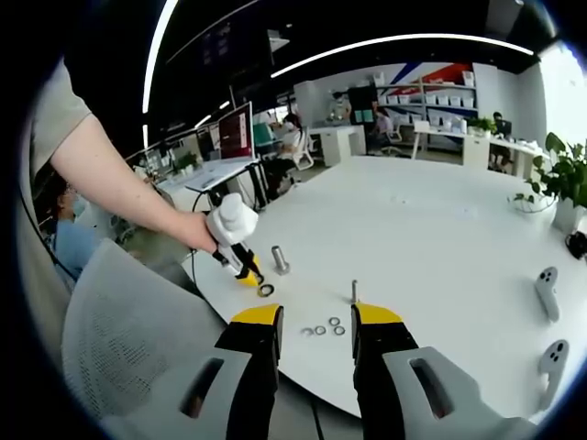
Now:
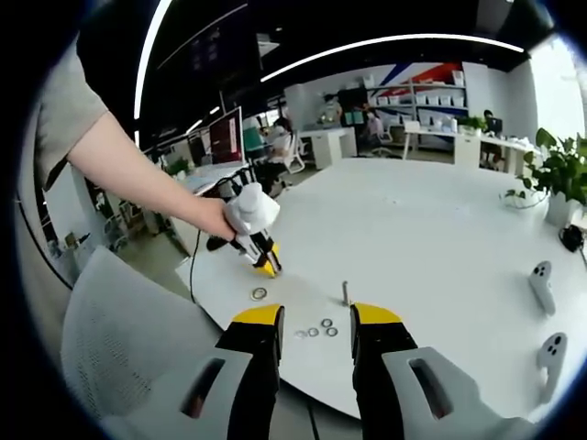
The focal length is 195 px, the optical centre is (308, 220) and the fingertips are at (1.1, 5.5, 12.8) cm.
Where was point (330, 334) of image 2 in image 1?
[337, 333]
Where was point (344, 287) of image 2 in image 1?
[353, 286]
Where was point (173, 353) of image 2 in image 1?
[177, 348]
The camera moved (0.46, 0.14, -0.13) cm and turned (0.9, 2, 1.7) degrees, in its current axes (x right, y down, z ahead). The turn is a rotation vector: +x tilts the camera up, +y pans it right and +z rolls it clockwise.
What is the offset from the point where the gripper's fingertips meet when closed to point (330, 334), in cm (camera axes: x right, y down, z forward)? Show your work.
Match in image 1: (337, 333)
Lens distortion: too large to triangulate
Depth ≈ 26.8 cm
Right of the camera ≈ 3.4 cm
Down from the camera ≈ 18.1 cm
Offset = (right, down, depth) - fingertips = (3.4, 18.1, 26.8) - (1.1, 5.5, 12.8) = (2.3, 12.6, 14.0) cm
Between the fingers? no
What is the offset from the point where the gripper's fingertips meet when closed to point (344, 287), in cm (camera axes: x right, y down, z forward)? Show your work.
Match in image 1: (353, 286)
Lens distortion: small
With the camera's turn undone = (353, 286) rotated by (-0.9, -2, -1.7) degrees = (348, 288)
Shift in x = 348 - 344 = 4 px, too small to triangulate
Depth ≈ 28.9 cm
Right of the camera ≈ 5.6 cm
Down from the camera ≈ 10.5 cm
Offset = (right, down, depth) - fingertips = (5.6, 10.5, 28.9) - (1.1, 5.5, 12.8) = (4.5, 5.0, 16.1) cm
Between the fingers? no
